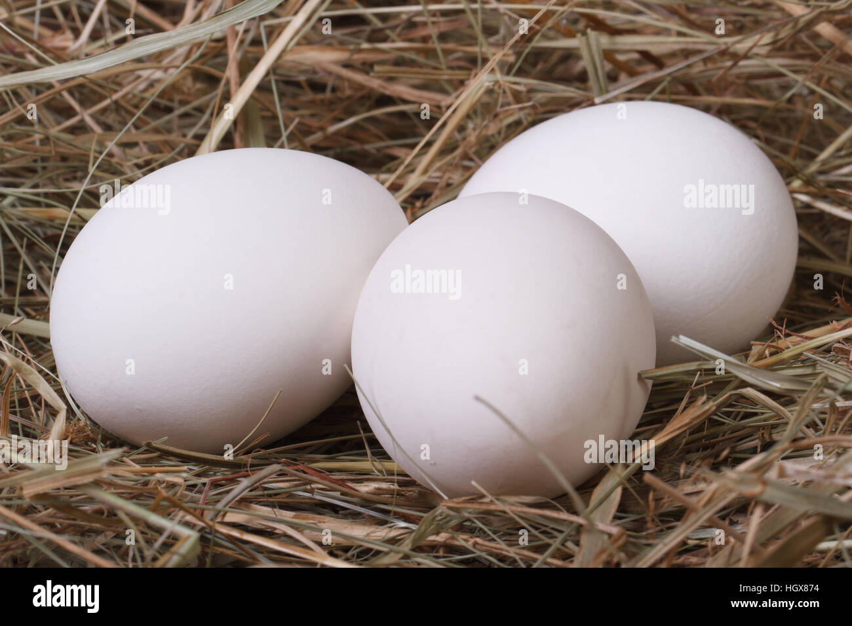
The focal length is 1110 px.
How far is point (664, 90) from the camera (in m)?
0.223
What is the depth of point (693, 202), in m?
0.170
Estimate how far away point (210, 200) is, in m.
0.163
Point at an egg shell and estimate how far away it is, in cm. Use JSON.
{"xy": [219, 296], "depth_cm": 15.8}
